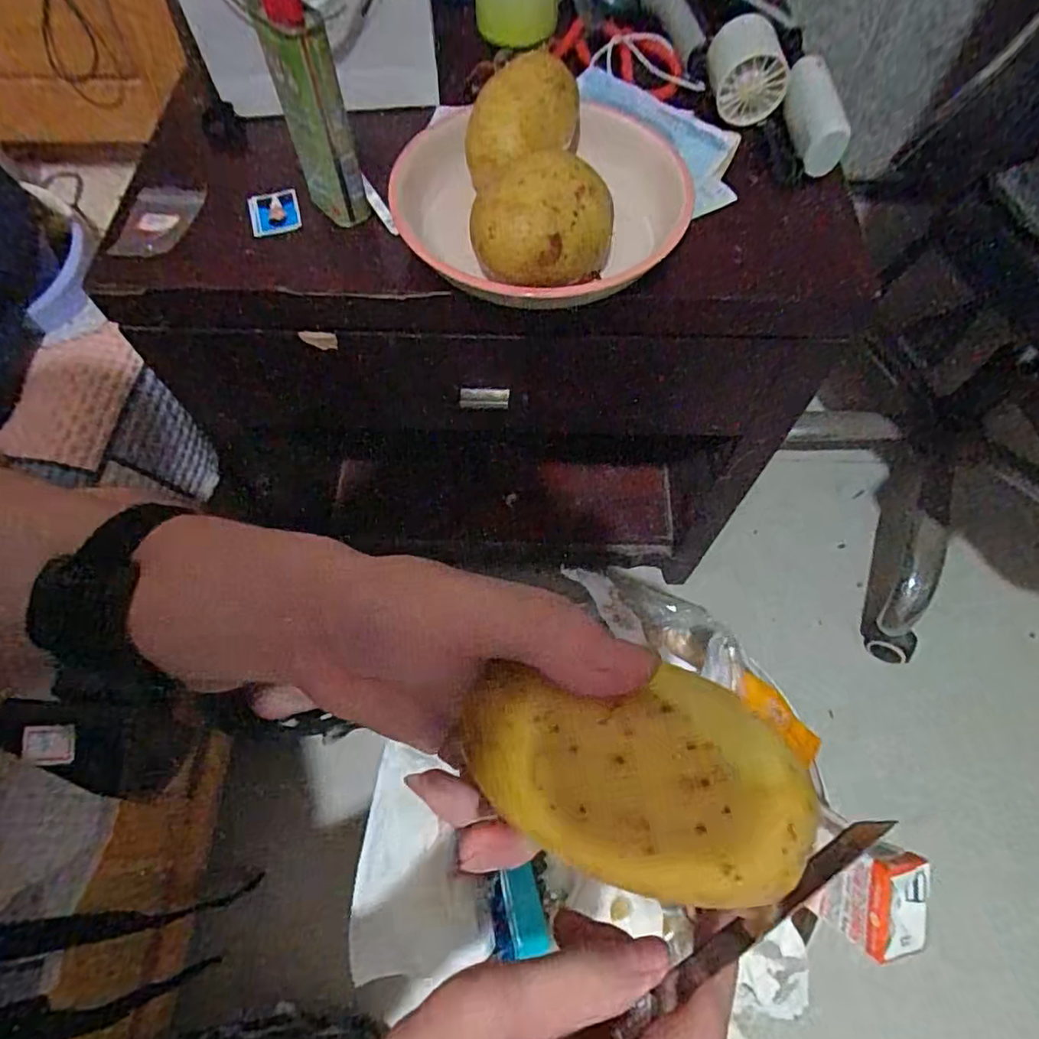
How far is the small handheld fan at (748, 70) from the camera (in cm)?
46.0
